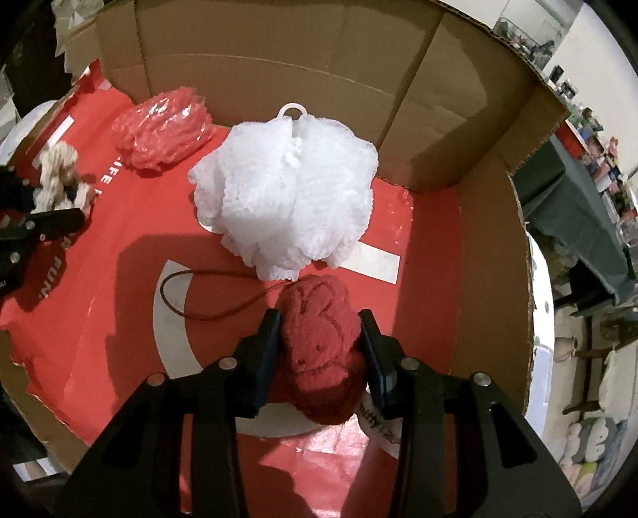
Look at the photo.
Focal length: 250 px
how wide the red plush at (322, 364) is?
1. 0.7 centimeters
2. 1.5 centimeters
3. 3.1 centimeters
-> 3
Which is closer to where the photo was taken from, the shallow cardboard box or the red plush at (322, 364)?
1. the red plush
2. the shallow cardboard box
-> 1
